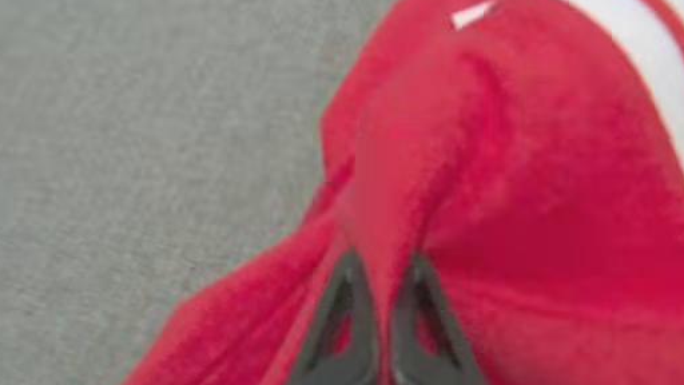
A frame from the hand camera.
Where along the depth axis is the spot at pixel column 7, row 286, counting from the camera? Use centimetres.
19.7 cm

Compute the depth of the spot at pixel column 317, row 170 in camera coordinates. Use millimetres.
183 mm

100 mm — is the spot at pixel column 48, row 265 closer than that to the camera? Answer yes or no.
no

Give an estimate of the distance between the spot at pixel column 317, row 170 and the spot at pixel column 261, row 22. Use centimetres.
6.0 cm

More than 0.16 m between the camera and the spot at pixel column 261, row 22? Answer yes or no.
yes

